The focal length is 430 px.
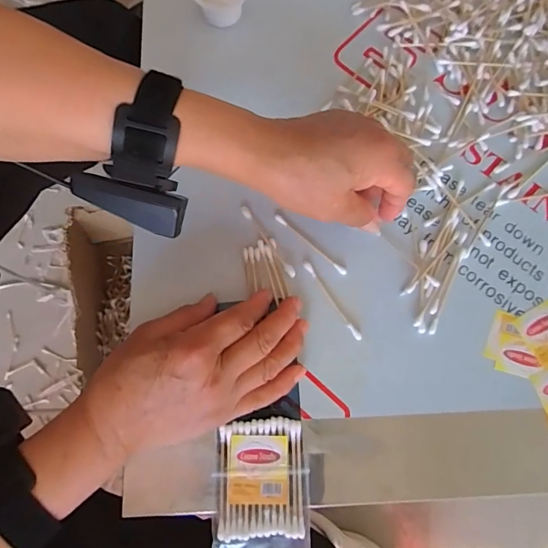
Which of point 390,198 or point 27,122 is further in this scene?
point 390,198

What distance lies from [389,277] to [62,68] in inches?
10.07

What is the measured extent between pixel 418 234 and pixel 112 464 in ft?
0.91

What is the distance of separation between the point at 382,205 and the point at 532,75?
0.687 ft

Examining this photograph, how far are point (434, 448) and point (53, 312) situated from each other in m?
0.70

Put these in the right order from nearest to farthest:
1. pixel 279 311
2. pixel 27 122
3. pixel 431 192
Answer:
1. pixel 27 122
2. pixel 279 311
3. pixel 431 192

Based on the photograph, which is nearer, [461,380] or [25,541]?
[25,541]

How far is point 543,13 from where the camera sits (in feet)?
1.28

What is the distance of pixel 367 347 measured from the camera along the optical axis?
32.9 centimetres

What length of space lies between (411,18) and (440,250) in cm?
22.1

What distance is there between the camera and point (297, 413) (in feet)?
1.03

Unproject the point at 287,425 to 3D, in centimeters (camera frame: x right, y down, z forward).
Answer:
(1.0, 10.7, 30.8)

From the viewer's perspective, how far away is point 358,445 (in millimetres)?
312

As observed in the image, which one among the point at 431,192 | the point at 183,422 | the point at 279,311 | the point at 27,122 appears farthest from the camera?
the point at 431,192

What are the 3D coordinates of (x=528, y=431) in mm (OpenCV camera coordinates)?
(183, 113, 313)

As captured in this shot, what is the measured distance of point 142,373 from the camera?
10.61 inches

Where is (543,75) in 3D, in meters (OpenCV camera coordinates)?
(0.240, -0.178, 0.388)

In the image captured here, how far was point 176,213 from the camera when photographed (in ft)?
0.92

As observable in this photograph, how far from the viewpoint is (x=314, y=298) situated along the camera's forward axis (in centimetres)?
33.7

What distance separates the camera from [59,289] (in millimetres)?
790

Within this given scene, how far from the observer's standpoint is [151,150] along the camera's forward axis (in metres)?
0.25

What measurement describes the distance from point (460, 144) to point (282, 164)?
0.19 meters

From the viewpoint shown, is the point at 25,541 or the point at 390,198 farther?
the point at 390,198
